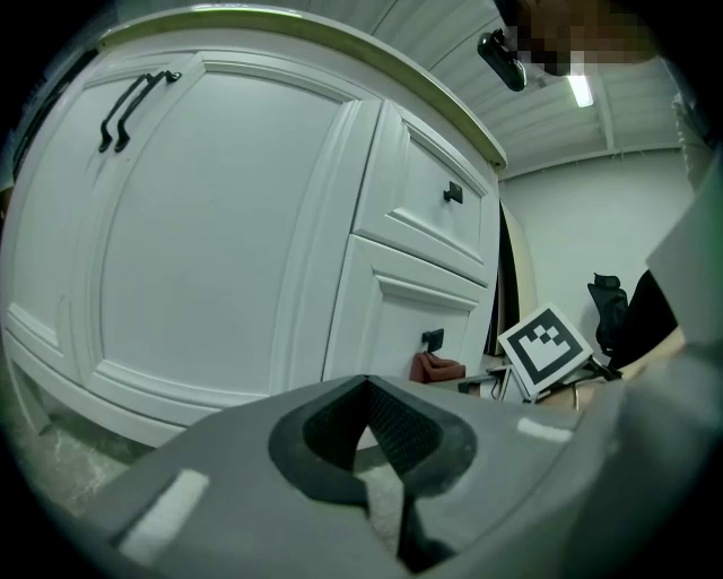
- depth to the spot at pixel column 354, row 270 (centimeters): 16.4
- estimated 3D distance, the spot at pixel column 232, row 161 to the spot at pixel column 472, row 388 (centimeters): 33.0
- line length the spot at pixel column 357, row 257 to the spot at pixel column 426, row 225 (centimeters): 11.1
- the spot at pixel column 308, row 164 z distance from camera (centimeters): 14.5
- the spot at pixel column 512, row 233 distance from viewpoint (centimeters): 142.4
- range to the spot at pixel column 426, row 225 (centimeters): 20.7
